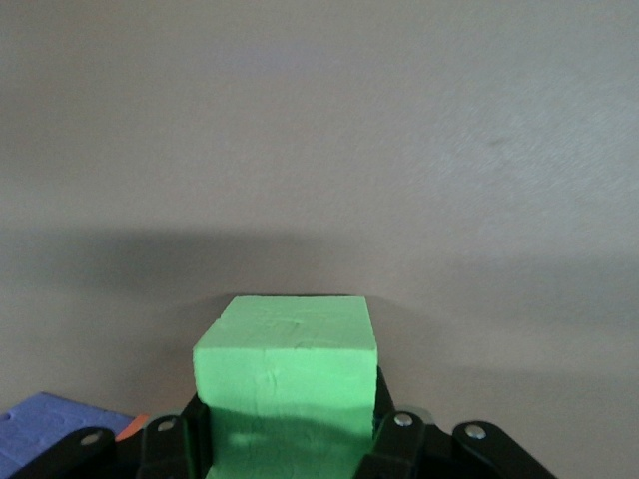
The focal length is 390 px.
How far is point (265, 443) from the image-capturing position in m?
0.121

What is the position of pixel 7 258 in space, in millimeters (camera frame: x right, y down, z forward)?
(-168, 10, 205)

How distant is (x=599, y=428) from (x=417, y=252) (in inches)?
4.73

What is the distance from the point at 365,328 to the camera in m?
0.133

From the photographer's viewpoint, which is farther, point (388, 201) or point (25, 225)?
point (25, 225)

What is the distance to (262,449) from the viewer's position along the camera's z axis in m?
0.121

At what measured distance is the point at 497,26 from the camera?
0.555 feet

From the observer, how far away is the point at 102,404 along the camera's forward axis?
0.680 ft

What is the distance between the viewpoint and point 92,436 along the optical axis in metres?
0.105

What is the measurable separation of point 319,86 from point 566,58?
4.31 inches

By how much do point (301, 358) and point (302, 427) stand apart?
0.076ft

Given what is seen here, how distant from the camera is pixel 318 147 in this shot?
0.182 meters

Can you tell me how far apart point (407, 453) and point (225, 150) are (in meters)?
0.150

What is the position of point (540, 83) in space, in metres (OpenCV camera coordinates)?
(0.097, -0.070, 0.170)

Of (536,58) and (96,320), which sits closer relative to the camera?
(536,58)

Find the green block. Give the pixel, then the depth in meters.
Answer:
(286, 384), 0.117 meters

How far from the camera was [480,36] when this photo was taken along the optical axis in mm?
170
